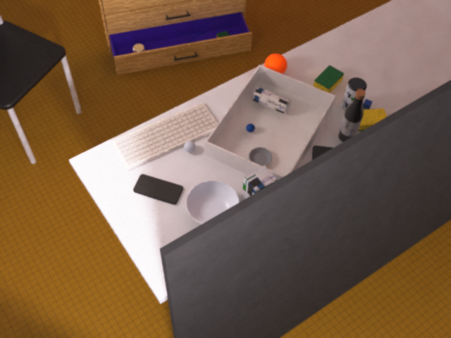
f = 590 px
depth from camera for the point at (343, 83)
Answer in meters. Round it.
2.2 m
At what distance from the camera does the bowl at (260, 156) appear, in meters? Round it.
2.0 m
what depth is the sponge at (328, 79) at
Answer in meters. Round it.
2.2 m
